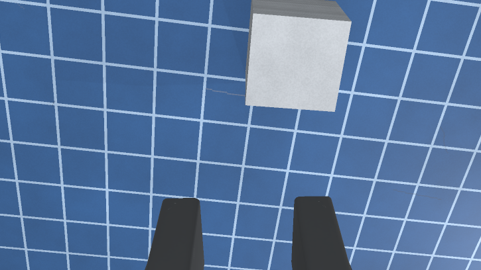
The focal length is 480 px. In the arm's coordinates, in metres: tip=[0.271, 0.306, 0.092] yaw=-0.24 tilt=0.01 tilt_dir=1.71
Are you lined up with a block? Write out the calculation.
Block: at (296, 53)
Going straight down, the gripper lands at: (246, 39)
Offset right in the image ≈ 0.025 m
Offset up in the image ≈ 0.005 m, ignoring height (the point only appears below the landing spot because of the viewpoint)
Image right, in the arm's axes = (cos(yaw), sin(yaw)) = (cos(-0.24), sin(-0.24)) = (0.971, -0.238)
Image up, in the arm's axes = (-sin(yaw), cos(yaw)) = (0.238, 0.971)
Move = offset right × image right + offset up × image up = 0.025 × (0.971, -0.238) + 0.005 × (0.238, 0.971) = (0.025, -0.001) m
Target = tip + move = (0.271, 0.306) + (0.025, -0.001) = (0.296, 0.305) m
Distance to move = √(0.025² + (-0.001)²) = 0.025 m
Lined up (within 0.02 m)? 0.025 ≥ 0.02, so no
